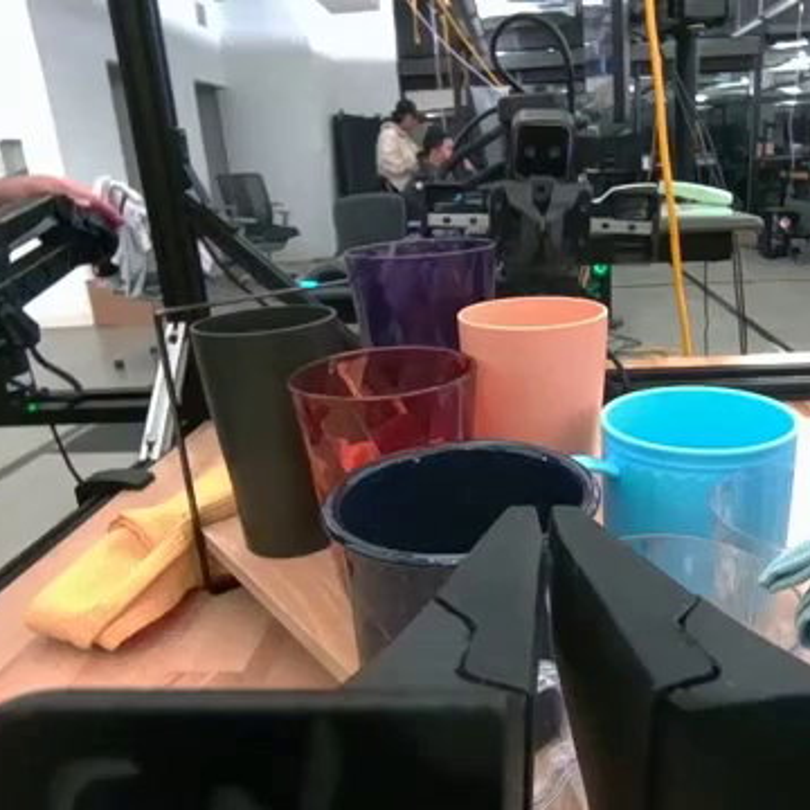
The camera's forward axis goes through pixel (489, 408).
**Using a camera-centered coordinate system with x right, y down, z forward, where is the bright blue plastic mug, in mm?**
(79, 21, 293)

